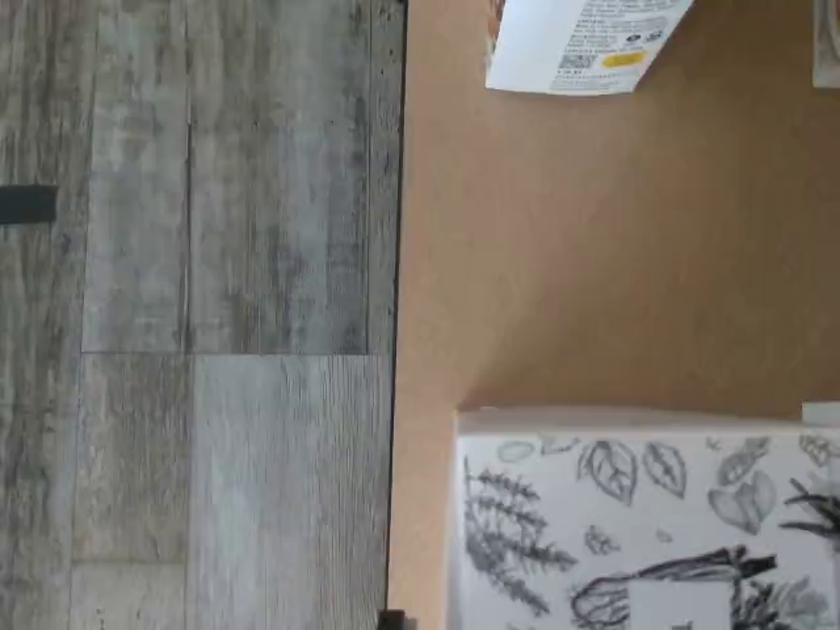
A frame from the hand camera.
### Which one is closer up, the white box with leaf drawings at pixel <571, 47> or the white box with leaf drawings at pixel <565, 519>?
The white box with leaf drawings at pixel <565, 519>

